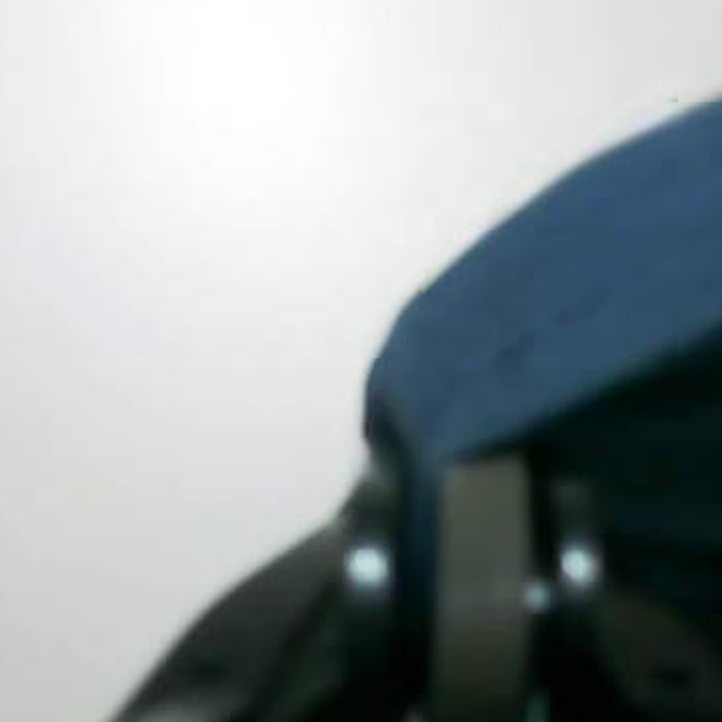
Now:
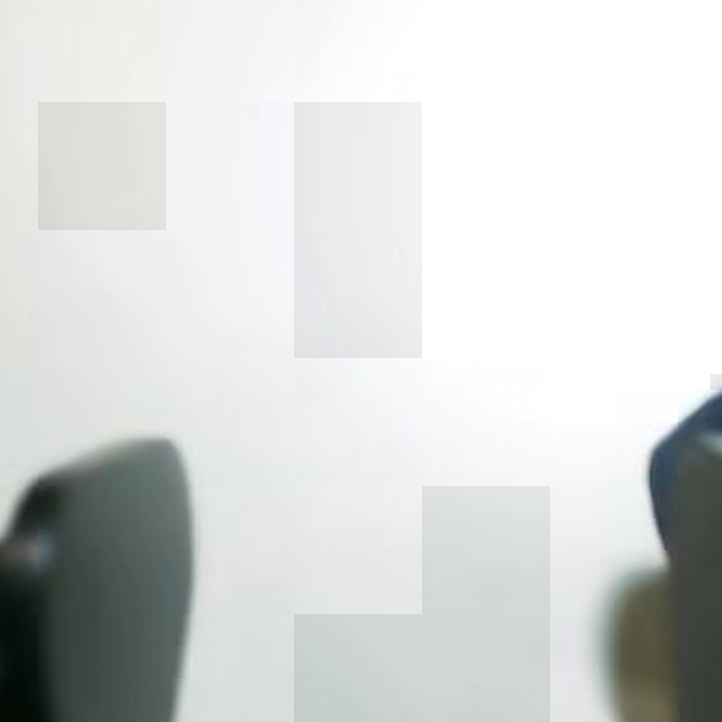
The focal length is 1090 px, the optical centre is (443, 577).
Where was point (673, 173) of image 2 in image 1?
[90, 36]
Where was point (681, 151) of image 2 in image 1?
[94, 6]
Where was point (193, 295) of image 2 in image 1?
out of view
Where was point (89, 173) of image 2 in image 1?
out of view
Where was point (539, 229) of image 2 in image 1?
out of view
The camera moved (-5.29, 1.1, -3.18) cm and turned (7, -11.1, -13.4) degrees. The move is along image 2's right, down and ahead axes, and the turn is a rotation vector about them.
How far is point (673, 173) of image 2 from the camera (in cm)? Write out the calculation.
Same point in image 1: (90, 36)
Lens distortion: small
With the camera's turn undone = (90, 36) rotated by (-7, 11.1, 13.4) degrees = (430, 169)
Shift in x = 430 - 673 = -243 px
Pixels from centre = 430 - 443 = -13 px
Depth = (focal length * move right - pixels from centre * move ahead) / shift = (1090 * (-5.29) - (-13) * (-3.18)) / (-243) = (-5766.1 - 41.34) / (-243) = -5807.44 / (-243) = 23.9 cm
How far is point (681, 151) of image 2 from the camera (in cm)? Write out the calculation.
Same point in image 1: (94, 6)
Lens distortion: small
With the camera's turn undone = (94, 6) rotated by (-7, 11.1, 13.4) degrees = (440, 144)
Shift in x = 440 - 681 = -241 px
Pixels from centre = 440 - 443 = -3 px
Depth = (focal length * move right - pixels from centre * move ahead) / shift = (1090 * (-5.29) - (-3) * (-3.18)) / (-241) = (-5766.1 - 9.54) / (-241) = -5775.64 / (-241) = 24.0 cm
